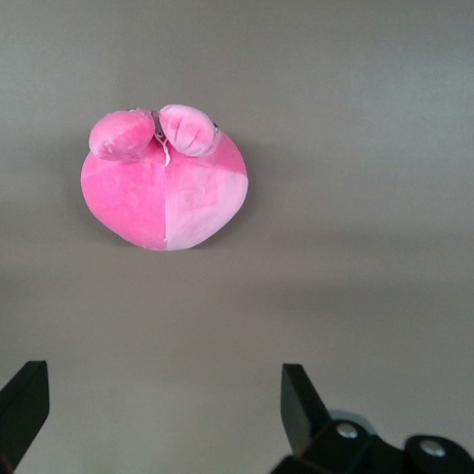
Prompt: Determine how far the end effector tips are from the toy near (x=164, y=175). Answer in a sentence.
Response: Distance from the claw tips to the toy near (x=164, y=175) is estimated at 23.1 centimeters.

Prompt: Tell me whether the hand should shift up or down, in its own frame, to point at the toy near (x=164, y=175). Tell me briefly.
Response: It's up in the gripper's frame.

